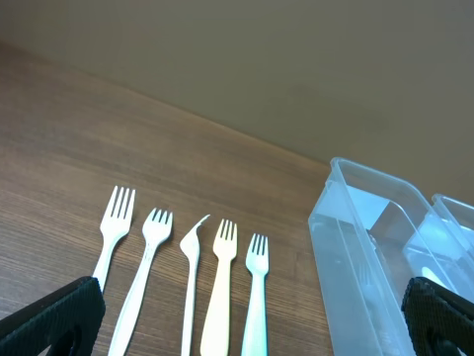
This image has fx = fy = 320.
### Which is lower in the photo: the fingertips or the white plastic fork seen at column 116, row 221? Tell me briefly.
The fingertips are lower in the photo.

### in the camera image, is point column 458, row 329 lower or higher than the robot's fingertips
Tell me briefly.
Point column 458, row 329 is lower in the camera image.

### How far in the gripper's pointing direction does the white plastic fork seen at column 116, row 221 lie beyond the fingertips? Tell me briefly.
Roughly 0.200 meters.

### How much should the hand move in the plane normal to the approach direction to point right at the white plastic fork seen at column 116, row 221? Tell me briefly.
Move 0.142 meters left and 0.108 meters down.

